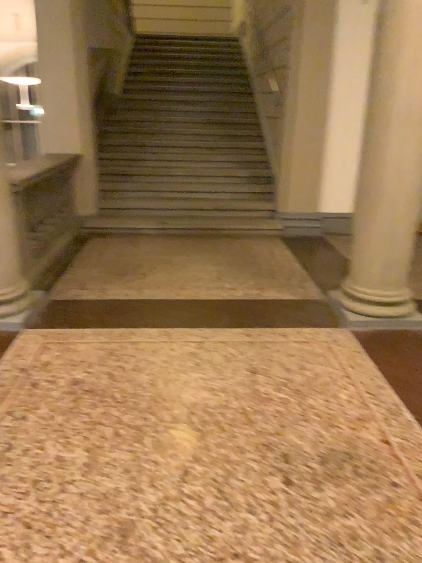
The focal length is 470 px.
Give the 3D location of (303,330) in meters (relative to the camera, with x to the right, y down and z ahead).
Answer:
(0.62, 0.36, 3.12)

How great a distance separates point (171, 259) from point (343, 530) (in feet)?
10.3

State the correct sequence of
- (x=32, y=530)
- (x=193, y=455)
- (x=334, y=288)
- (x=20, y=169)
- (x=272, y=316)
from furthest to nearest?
(x=20, y=169) > (x=334, y=288) > (x=272, y=316) > (x=193, y=455) > (x=32, y=530)

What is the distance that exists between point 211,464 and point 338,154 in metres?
2.17

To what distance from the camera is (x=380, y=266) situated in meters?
3.20

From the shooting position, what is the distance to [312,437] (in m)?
2.11

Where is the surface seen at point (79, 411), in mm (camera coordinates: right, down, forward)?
(-624, 647, 2236)

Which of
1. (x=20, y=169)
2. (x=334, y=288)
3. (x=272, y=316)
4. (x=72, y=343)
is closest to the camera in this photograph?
(x=72, y=343)

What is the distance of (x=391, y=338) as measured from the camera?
3021 millimetres

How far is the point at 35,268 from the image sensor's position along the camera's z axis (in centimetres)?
376

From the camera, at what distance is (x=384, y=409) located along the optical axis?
2322 millimetres

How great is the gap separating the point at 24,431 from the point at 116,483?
0.56 metres

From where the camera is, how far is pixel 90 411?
2240 mm

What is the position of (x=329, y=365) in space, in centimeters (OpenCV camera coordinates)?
(69, 52, 271)

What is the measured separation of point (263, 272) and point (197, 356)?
1.55 m

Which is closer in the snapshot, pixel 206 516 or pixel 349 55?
pixel 206 516

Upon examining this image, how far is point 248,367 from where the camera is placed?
105 inches

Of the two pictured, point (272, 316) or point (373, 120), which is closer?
point (373, 120)

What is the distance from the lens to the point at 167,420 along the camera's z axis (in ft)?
7.20

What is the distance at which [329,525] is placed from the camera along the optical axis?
1668mm

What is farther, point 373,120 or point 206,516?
point 373,120

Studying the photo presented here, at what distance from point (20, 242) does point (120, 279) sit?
933mm

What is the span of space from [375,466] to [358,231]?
169 centimetres
